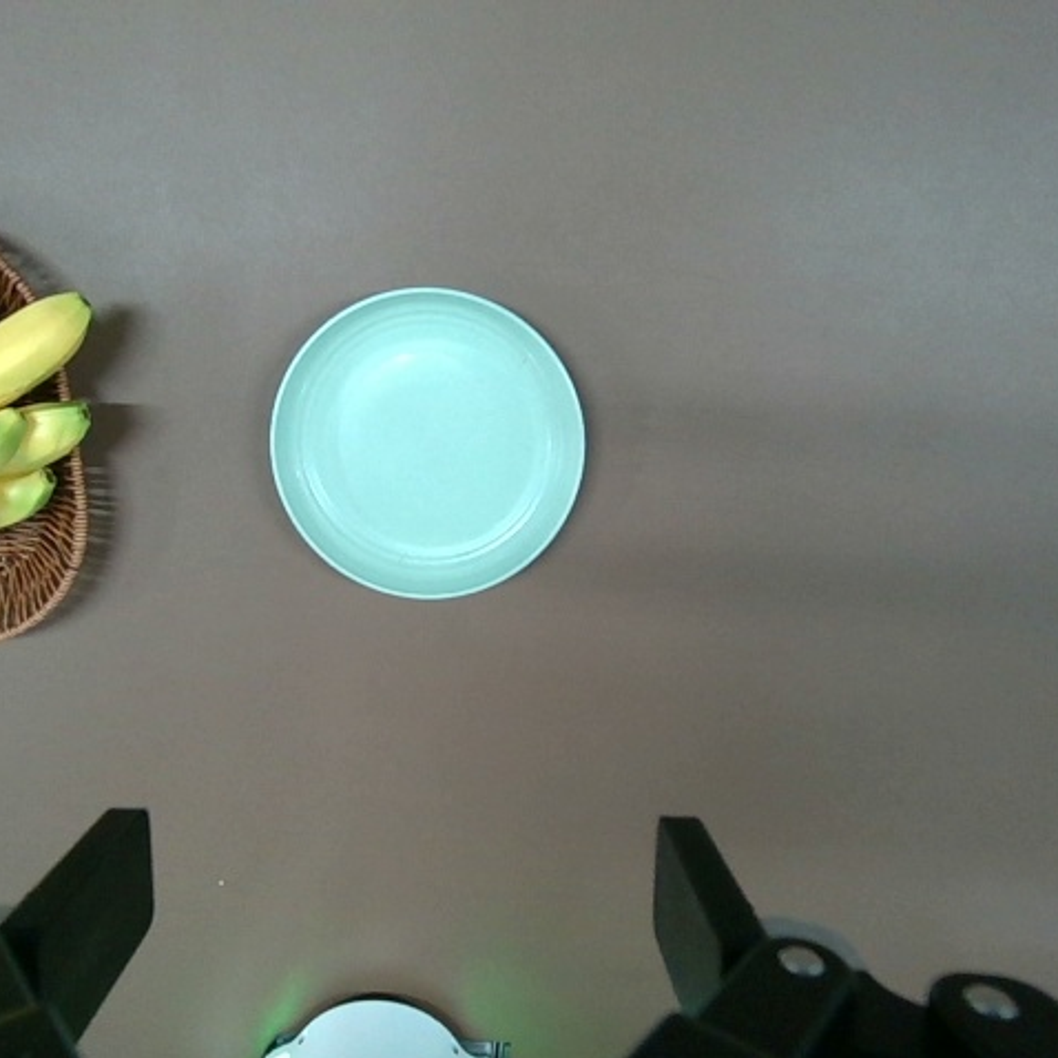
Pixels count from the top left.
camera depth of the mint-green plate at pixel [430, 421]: 22 inches
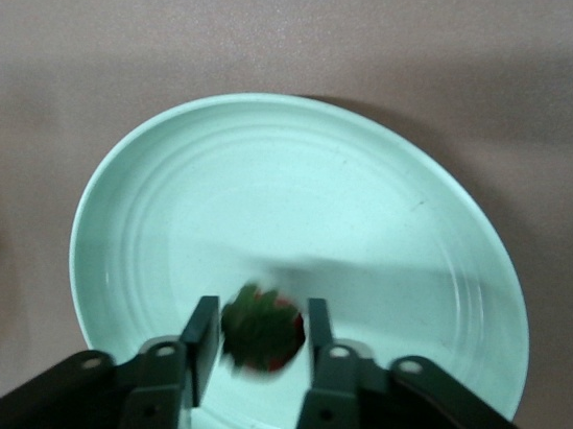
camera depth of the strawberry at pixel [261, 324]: 6 inches
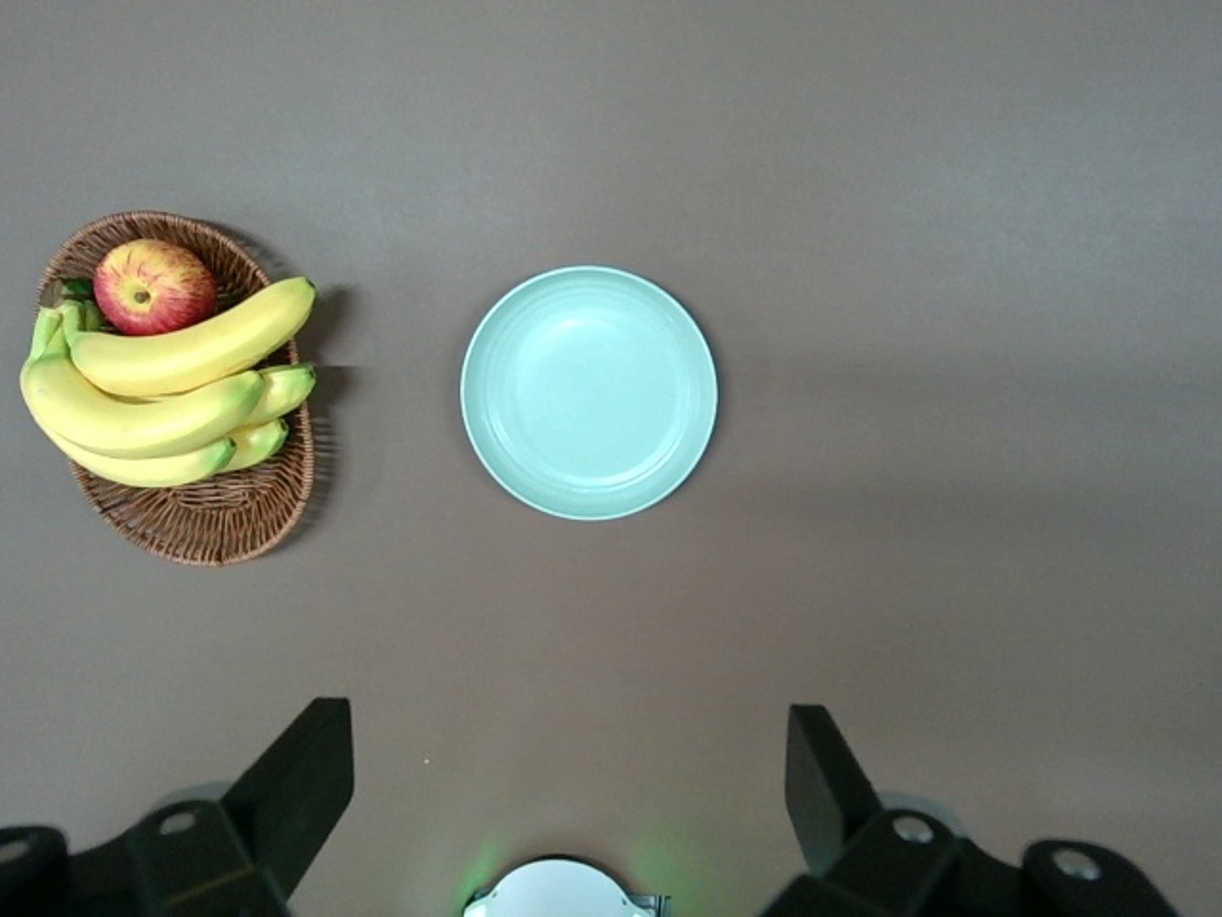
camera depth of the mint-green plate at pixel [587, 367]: 23 inches
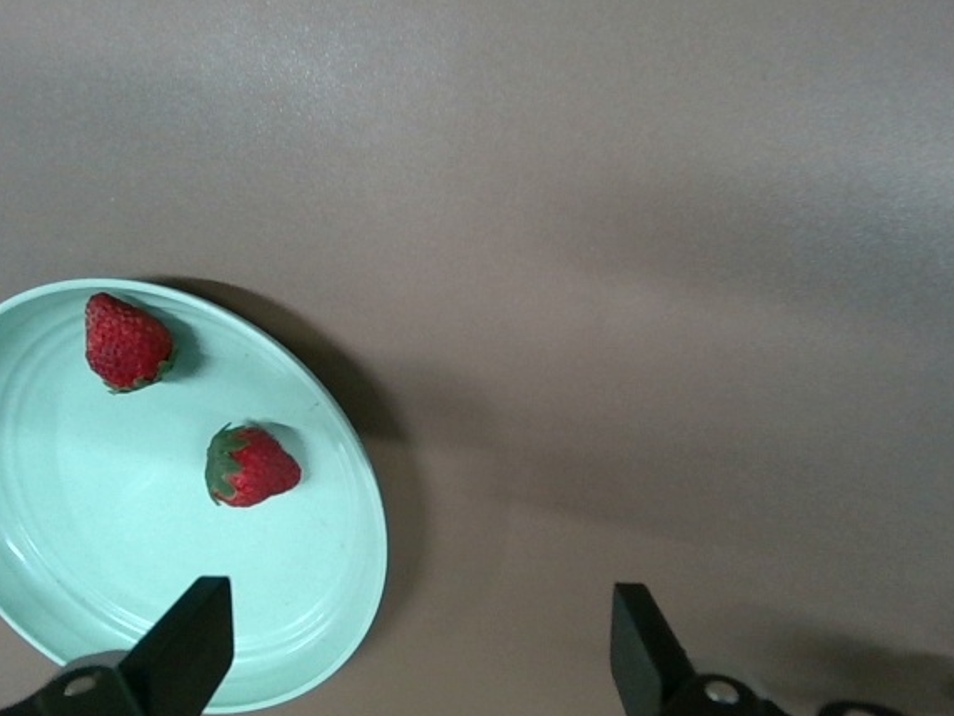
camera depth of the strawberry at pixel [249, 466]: 10 inches
